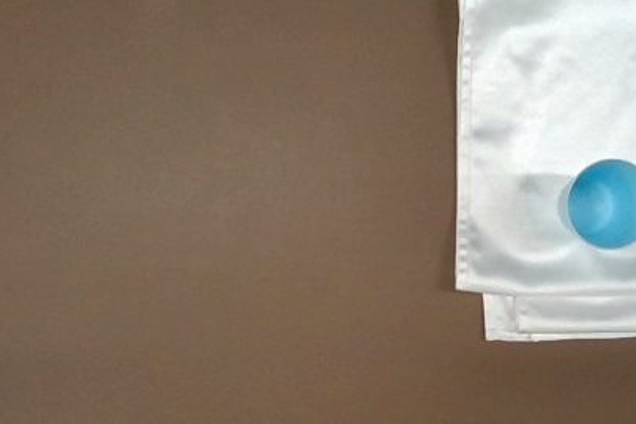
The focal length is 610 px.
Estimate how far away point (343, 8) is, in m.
0.579
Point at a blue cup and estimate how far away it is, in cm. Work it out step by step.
Position in the image: (611, 202)
Edges: (611, 159), (611, 248)
Span in pixels = 248 − 159 = 89 px
Real span ≈ 7.3 cm
Distance = focal length × real span / span in pixels = 610 × 7.3 / 89 = 50.0 cm
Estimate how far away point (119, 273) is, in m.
0.611
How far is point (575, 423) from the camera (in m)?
0.617
